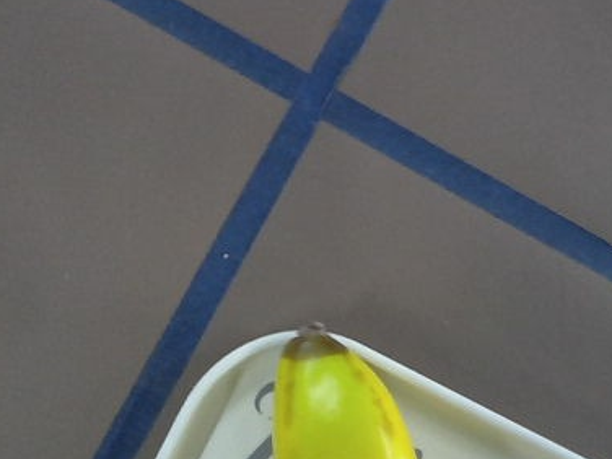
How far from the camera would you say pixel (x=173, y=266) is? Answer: 213 mm.
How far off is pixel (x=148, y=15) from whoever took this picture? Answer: 213 mm.
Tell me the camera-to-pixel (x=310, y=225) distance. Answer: 216 mm.
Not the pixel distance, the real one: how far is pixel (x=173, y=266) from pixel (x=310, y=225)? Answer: 40 mm.
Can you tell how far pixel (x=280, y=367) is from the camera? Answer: 192 mm.
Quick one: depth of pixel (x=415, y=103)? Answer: 219 mm.
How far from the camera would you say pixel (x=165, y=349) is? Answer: 212 mm.
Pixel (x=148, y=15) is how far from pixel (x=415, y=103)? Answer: 81 mm.
